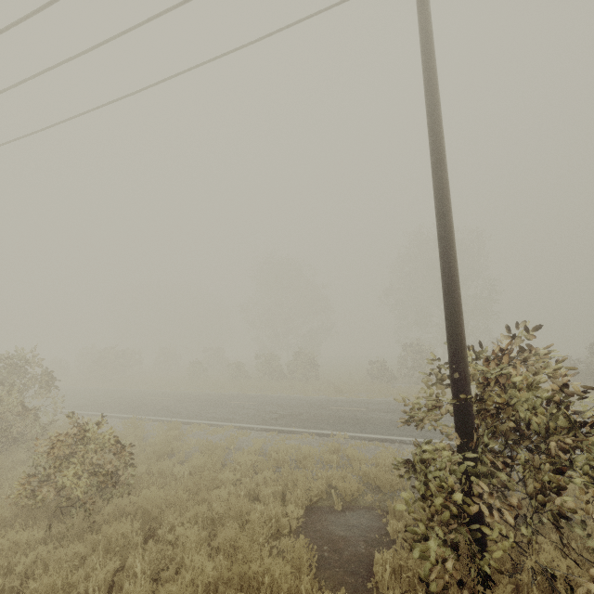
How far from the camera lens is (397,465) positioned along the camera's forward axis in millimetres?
5391

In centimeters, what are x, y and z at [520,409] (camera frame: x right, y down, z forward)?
(288, 146, 383)

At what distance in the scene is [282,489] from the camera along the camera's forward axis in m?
7.32

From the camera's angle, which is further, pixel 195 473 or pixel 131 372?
pixel 131 372

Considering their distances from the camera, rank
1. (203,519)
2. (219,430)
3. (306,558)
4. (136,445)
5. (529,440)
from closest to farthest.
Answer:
(529,440) < (306,558) < (203,519) < (136,445) < (219,430)

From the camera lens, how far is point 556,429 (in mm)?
3969

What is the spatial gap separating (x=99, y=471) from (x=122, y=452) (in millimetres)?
564

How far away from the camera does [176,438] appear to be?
10.9 m

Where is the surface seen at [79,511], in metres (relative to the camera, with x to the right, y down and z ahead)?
(-4.21, 4.15, 5.74)

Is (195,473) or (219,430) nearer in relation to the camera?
(195,473)

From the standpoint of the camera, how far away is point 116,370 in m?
28.9

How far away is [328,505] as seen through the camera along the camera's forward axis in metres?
6.82

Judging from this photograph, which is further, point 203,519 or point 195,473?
point 195,473

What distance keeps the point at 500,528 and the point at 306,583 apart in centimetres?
280

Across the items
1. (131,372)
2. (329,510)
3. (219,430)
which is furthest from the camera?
(131,372)

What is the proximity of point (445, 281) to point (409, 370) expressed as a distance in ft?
70.0

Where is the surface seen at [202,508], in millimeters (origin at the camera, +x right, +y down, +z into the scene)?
(-1851, 4149, 5836)

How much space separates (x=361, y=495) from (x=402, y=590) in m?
2.67

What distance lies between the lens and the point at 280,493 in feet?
23.3

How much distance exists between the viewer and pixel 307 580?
4.19 metres
